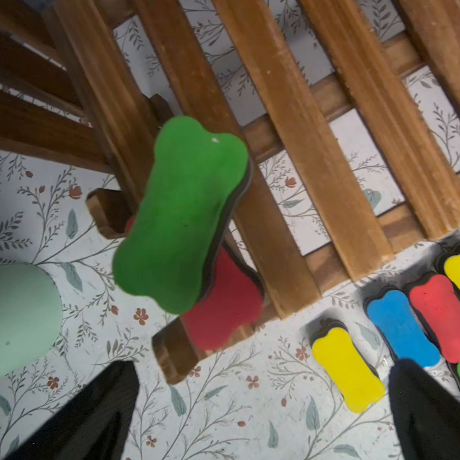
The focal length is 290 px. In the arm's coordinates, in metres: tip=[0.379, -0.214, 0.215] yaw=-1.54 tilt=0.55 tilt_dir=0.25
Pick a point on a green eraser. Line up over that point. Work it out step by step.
Green eraser: at (180, 217)
Where the gripper would land: (273, 321)
Gap right in the picture ≈ -0.032 m
Gap up in the picture ≈ 0.049 m
Picture right, in the arm's axes = (cos(yaw), sin(yaw)) = (cos(-1.54), sin(-1.54)) = (0.031, -1.000)
Picture up, in the arm's axes = (-sin(yaw), cos(yaw)) = (1.000, 0.031)
Move = gap right · picture right + gap up · picture up = -0.032 · (0.031, -1.000) + 0.049 · (1.000, 0.031) = (0.048, 0.034) m
Goal = tip + move = (0.379, -0.214) + (0.048, 0.034) = (0.427, -0.180) m
Length of the move = √(0.048² + 0.034²) = 0.059 m
Lined up before the move (within 0.02 m)? 0.059 ≥ 0.02, so no
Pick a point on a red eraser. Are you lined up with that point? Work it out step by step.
Red eraser: at (226, 305)
Where the gripper would land: (273, 321)
Gap right in the picture ≈ -0.019 m
Gap up in the picture ≈ 0.014 m
Picture right, in the arm's axes = (cos(yaw), sin(yaw)) = (cos(-1.54), sin(-1.54)) = (0.031, -1.000)
Picture up, in the arm's axes = (-sin(yaw), cos(yaw)) = (1.000, 0.031)
Move = gap right · picture right + gap up · picture up = -0.019 · (0.031, -1.000) + 0.014 · (1.000, 0.031) = (0.013, 0.019) m
Goal = tip + move = (0.379, -0.214) + (0.013, 0.019) = (0.392, -0.195) m
Length of the move = √(0.013² + 0.019²) = 0.023 m
Lined up (within 0.02 m)? 0.023 ≥ 0.02, so no
